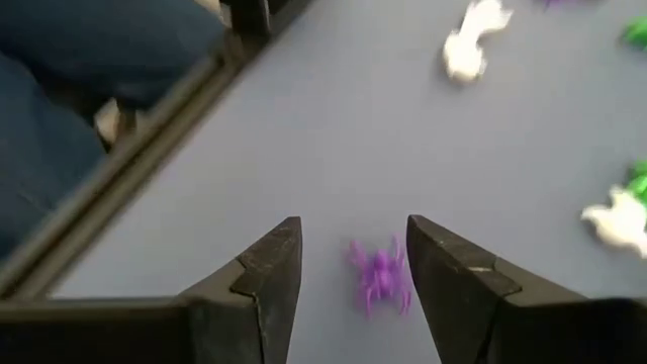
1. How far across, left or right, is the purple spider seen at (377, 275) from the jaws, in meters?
Right: 0.013 meters.
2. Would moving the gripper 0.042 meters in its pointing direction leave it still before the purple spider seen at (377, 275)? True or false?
False.
